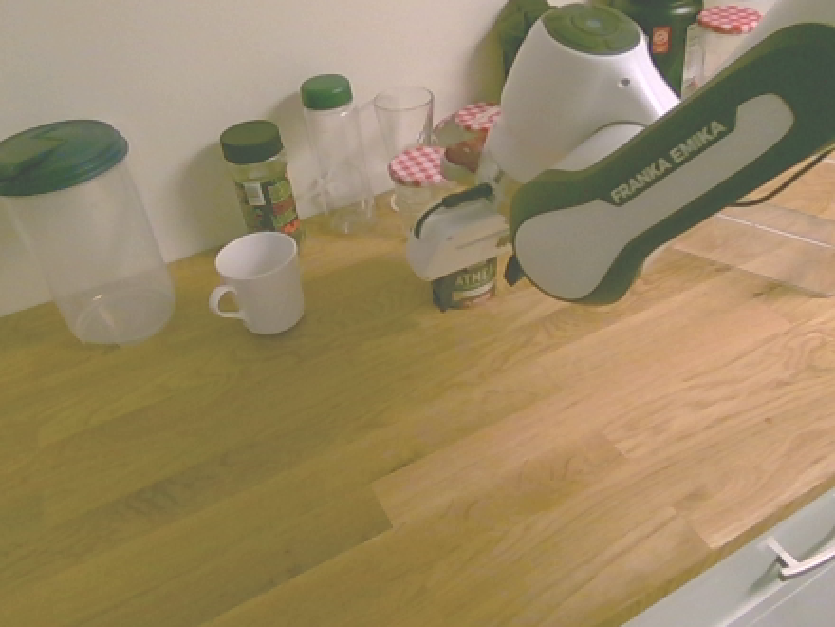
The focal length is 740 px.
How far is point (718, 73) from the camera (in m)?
0.39
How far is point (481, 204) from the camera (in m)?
0.64
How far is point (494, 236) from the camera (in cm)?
66.9
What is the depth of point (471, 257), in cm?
67.8
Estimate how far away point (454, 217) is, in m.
0.62
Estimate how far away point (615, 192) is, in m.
0.44
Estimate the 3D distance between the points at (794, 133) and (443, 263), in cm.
34.9
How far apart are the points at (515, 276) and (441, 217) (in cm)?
20.3
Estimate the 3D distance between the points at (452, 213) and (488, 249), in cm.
7.6
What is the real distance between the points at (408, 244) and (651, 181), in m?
0.29
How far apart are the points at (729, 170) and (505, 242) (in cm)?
31.8
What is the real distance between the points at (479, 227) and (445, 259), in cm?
4.4
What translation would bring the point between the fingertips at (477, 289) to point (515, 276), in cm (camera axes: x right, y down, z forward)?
4.1, -1.4, 0.3
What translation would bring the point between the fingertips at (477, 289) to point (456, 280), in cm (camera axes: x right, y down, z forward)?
-2.0, -1.1, -7.7
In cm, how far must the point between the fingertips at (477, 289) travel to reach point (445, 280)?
8.4
